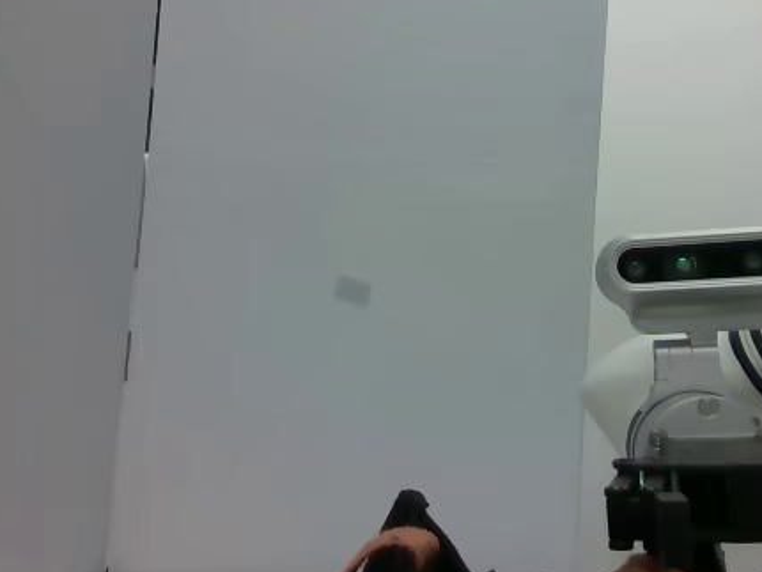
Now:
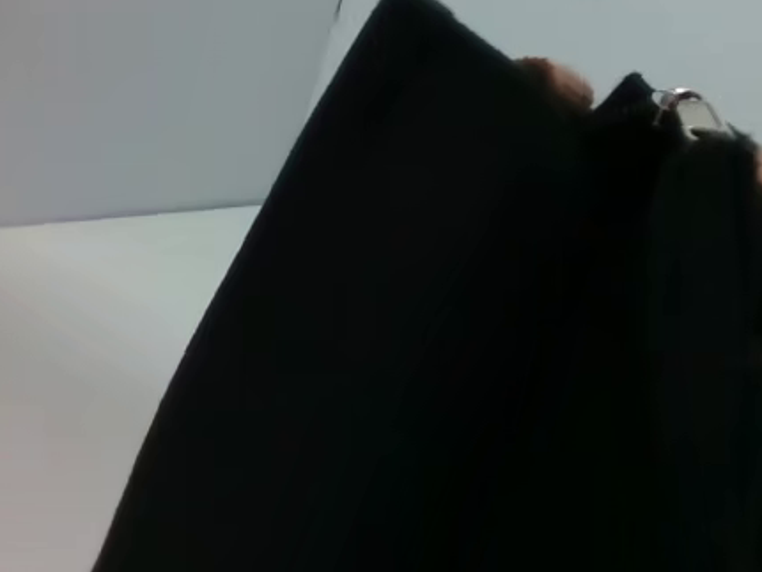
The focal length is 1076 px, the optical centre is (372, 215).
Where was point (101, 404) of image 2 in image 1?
out of view
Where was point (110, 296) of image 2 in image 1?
out of view
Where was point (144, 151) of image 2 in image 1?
out of view
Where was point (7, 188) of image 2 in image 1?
out of view
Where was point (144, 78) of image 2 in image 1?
out of view
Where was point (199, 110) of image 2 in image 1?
out of view
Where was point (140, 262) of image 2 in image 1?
out of view
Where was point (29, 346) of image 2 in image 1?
out of view
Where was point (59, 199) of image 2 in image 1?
out of view
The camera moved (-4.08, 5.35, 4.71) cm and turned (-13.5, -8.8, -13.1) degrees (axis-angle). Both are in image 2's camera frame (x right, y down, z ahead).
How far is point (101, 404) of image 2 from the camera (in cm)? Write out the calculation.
Same point in image 1: out of view, so can't triangulate
Estimated depth ≈ 47.5 cm
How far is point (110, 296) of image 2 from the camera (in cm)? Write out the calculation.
Same point in image 1: out of view, so can't triangulate
Estimated depth ≈ 60.6 cm
